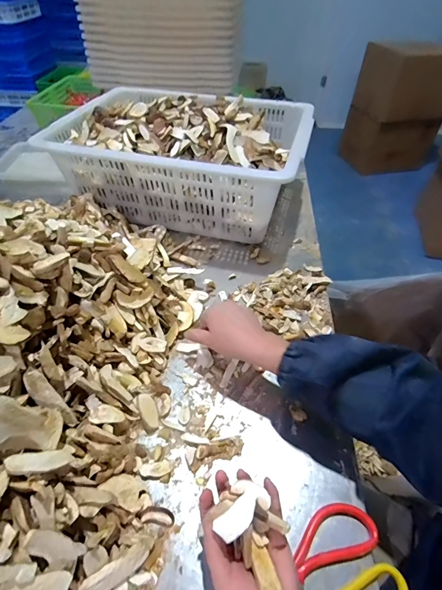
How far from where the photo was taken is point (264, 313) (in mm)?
590

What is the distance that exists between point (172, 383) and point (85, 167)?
1.613ft

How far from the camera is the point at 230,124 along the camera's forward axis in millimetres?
722

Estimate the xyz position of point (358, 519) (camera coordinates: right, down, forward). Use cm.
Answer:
(15.9, 25.8, 38.6)

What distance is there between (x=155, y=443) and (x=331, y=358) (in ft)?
0.836

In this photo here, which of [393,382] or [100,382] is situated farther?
[100,382]

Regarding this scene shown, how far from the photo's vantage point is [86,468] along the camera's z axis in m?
0.381

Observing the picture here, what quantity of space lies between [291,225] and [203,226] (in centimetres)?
22.1

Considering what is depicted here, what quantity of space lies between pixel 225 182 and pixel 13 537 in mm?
579

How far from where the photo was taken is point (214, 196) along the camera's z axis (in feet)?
2.187

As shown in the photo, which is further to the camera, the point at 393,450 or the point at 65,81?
the point at 65,81

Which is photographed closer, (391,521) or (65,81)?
(391,521)

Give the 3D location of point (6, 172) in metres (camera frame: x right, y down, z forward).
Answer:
(-0.589, -0.336, 0.921)

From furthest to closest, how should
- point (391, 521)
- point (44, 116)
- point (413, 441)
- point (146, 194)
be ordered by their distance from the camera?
1. point (44, 116)
2. point (146, 194)
3. point (391, 521)
4. point (413, 441)

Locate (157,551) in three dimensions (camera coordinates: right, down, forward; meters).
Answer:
(-0.069, 0.279, 0.364)

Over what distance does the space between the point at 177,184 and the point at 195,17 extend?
52.0cm

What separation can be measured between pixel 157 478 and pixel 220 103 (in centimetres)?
77.4

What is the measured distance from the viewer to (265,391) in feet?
1.630

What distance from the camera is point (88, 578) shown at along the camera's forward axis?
1.079 feet

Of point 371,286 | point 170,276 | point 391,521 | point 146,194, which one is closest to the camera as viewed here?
point 391,521

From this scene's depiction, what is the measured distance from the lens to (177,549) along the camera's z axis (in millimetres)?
365

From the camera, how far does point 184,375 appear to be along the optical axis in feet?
1.669

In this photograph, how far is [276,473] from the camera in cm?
42.5
